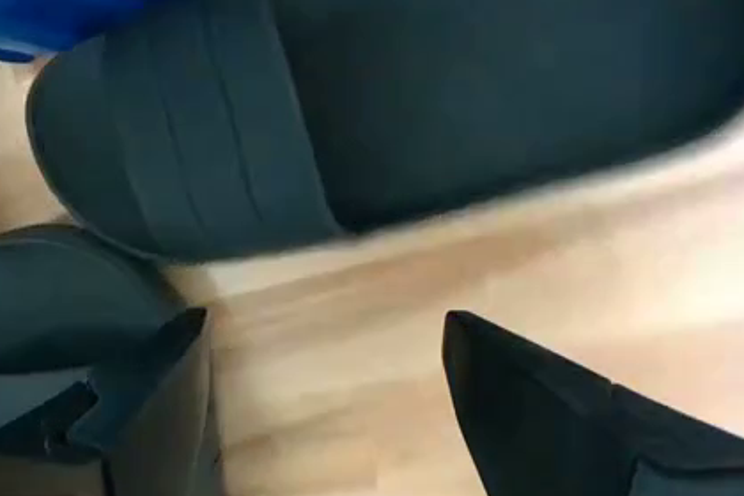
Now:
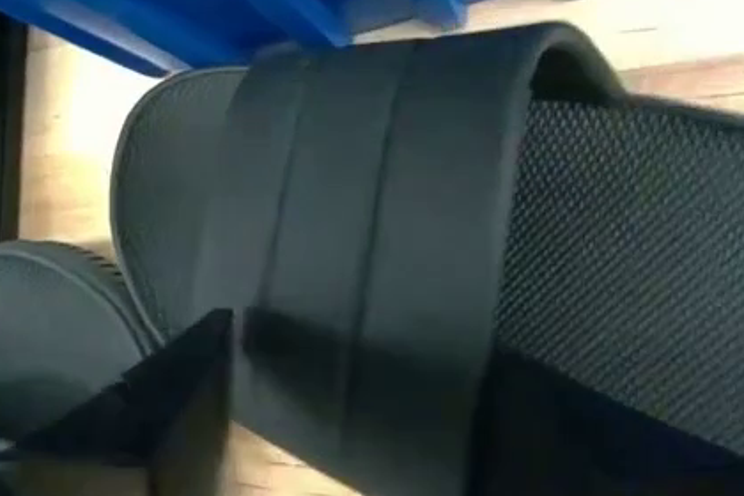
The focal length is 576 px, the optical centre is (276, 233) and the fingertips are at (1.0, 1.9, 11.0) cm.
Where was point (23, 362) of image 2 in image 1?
[40, 325]
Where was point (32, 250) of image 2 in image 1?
[15, 238]
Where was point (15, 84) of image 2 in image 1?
out of view
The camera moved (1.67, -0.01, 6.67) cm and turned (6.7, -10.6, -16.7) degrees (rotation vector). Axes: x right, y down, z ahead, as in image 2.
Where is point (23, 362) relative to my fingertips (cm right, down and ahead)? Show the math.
In image 1: (40, 325)
Lens distortion: small
Without the rotation = (40, 325) rotated by (-6.7, 10.6, 16.7) degrees = (128, 333)
Shift in x = 128 - 23 = 105 px
Pixels from centre = 128 - 276 = -148 px
Depth = (focal length * move right - pixels from centre * move ahead) / shift = (576 * 1.67 - (-148) * 6.67) / 105 = (961.92 - (-987.16)) / 105 = 1949.08 / 105 = 18.6 cm
Right of the camera = (x - centre x) * depth / focal length = (23 - 276) * 18.6 / 576 = -8.2 cm
Down from the camera = (y - centre y) * depth / focal length = (362 - 233) * 18.6 / 576 = 4.2 cm
Offset = (right, down, depth) - fingertips = (-8.2, 4.2, 18.6) - (1.0, 1.9, 11.0) = (-9.2, 2.3, 7.6) cm
Between the fingers? no
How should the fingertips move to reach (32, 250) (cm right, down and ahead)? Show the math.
In image 1: (15, 238)
Lens distortion: small
Without the rotation = (15, 238) rotated by (-6.7, 10.6, 16.7) degrees = (133, 247)
Shift in x = 133 - 32 = 101 px
Pixels from centre = 133 - 276 = -143 px
Depth = (focal length * move right - pixels from centre * move ahead) / shift = (576 * 1.67 - (-143) * 6.67) / 101 = (961.92 - (-953.81)) / 101 = 1915.73 / 101 = 19.0 cm
Right of the camera = (x - centre x) * depth / focal length = (32 - 276) * 19.0 / 576 = -8.0 cm
Down from the camera = (y - centre y) * depth / focal length = (250 - 233) * 19.0 / 576 = 0.6 cm
Offset = (right, down, depth) - fingertips = (-8.0, 0.6, 19.0) - (1.0, 1.9, 11.0) = (-9.0, -1.3, 8.0) cm
Between the fingers? no
